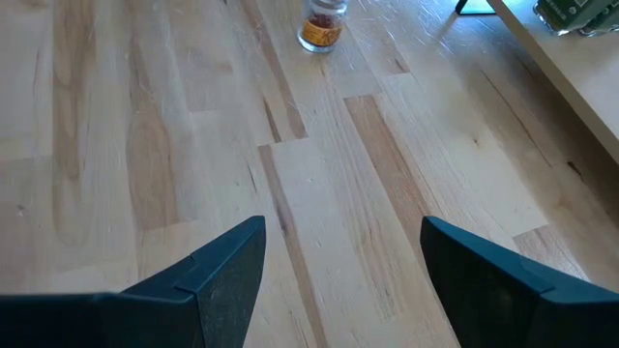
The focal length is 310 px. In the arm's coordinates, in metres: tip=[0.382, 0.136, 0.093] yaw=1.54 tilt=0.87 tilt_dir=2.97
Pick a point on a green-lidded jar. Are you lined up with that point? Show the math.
Green-lidded jar: pixel (566, 20)
Going straight down, the gripper lands at: (304, 284)
Error right in the image ≈ 0.237 m
Error up in the image ≈ 0.238 m
Image right, in the arm's axes = (cos(yaw), sin(yaw)) = (cos(1.54), sin(1.54)) = (0.031, 1.000)
Image up, in the arm's axes = (-sin(yaw), cos(yaw)) = (-1.000, 0.031)
Move = error right · image right + error up · image up = 0.237 · (0.031, 1.000) + 0.238 · (-1.000, 0.031) = (-0.231, 0.244) m
Goal = tip + move = (0.382, 0.136) + (-0.231, 0.244) = (0.151, 0.380) m
Length of the move = √((-0.231)² + 0.244²) = 0.336 m
Lined up (within 0.02 m)? 0.336 ≥ 0.02, so no
